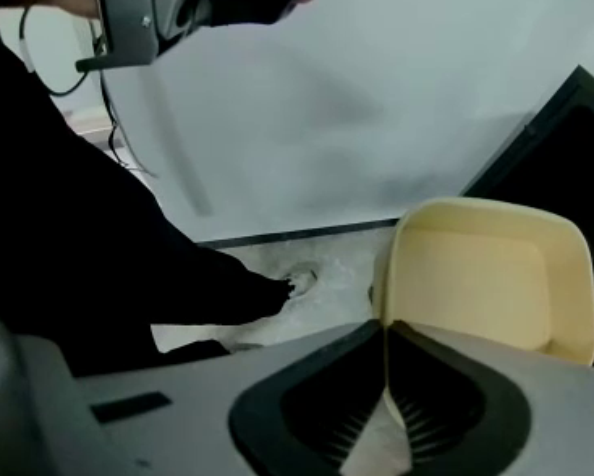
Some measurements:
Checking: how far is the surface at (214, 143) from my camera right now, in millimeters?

638 mm

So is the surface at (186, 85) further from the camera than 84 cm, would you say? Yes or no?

no

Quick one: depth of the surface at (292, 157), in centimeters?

70.6 cm

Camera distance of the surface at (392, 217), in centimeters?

108.3 cm

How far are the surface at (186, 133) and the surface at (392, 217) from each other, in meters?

0.888 m

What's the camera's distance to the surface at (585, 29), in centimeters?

16.1 cm

